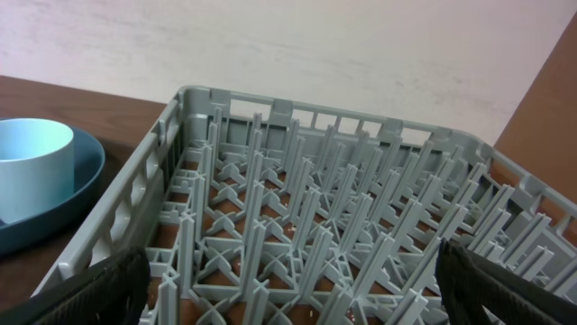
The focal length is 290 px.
Compared with the fingertips, the light blue cup located at (37, 143) sits off to the side by 24.6 centimeters left.
Depth-wise, along the approach, the light blue cup located at (37, 143) lies in front of the fingers by 19.3 centimeters.
